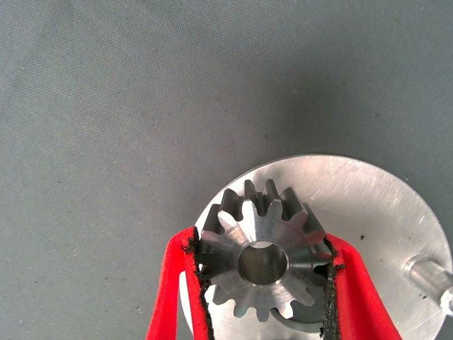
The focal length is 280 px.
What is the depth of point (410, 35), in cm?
12.1
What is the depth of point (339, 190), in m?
0.128
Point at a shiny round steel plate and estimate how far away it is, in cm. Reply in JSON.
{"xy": [362, 205], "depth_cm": 12.9}
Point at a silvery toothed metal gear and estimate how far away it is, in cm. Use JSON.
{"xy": [262, 248], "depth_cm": 9.0}
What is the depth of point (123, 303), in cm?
15.0
